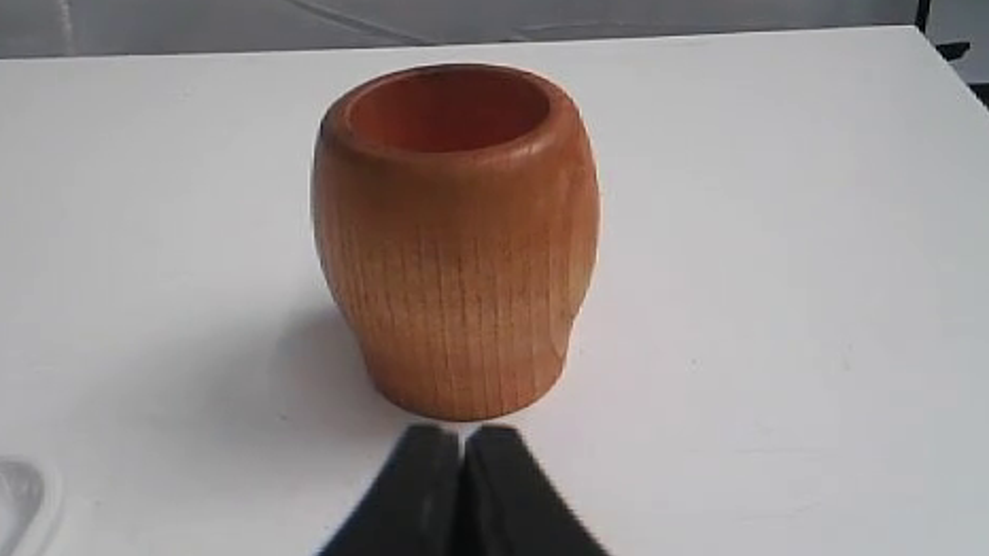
> How broad is the mortar?
9.9 centimeters
